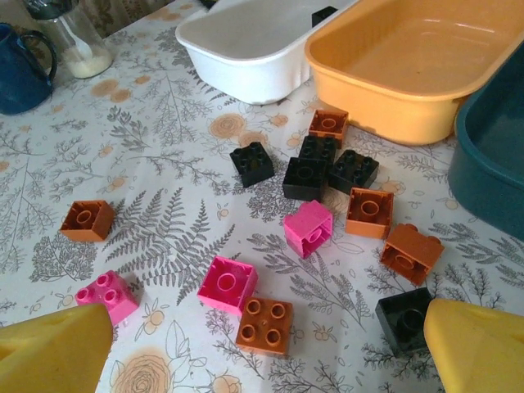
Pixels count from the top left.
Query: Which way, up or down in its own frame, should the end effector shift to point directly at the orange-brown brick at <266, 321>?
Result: down
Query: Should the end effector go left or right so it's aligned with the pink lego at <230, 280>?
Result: left
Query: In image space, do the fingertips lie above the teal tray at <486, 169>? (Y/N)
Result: N.
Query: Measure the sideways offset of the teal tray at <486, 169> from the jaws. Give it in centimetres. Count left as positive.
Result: -13.7
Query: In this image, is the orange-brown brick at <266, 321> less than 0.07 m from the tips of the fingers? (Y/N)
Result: N.
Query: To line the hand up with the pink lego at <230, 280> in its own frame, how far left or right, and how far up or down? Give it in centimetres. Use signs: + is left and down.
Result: [2.4, 7.7]
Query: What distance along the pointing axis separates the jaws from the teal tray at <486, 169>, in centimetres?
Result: 11.4
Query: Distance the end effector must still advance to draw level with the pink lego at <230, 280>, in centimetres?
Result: 10.9
